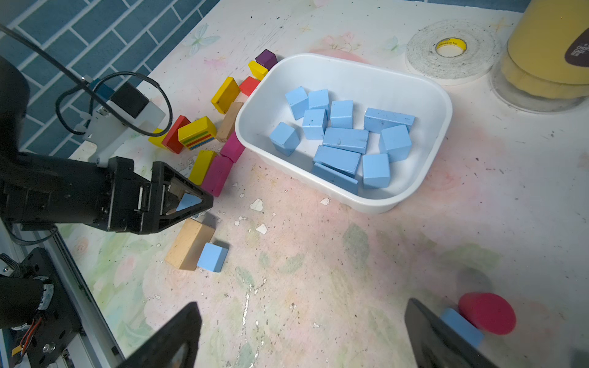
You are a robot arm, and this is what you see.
### Gripper needs to face the blue block near (395, 141). What's the shift across and up/down? Reply in plain English.
4.7 inches to the right and 1.0 inches up, roughly.

### On the wrist camera, does the arm need to shift up or down to be pointed dead at the blue cube near (297, 98)? Reply in plain English.
Move up in the image.

### Should the end effector go left or right so it's aligned with the white plastic tub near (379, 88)? Reply in plain English.
Easy: right.

### how much further forward from fingertips to the blue cube near (297, 98)
Reply in plain English.
Roughly 11.4 inches ahead of the tips.

### Which way in the onboard image, up or down, gets the tool pointing at the white plastic tub? Reply in plain English.
That's a move up.

### how far do the fingers have to go forward to get to the blue block near (395, 141)
Reply in plain English.
Still 7.6 inches.

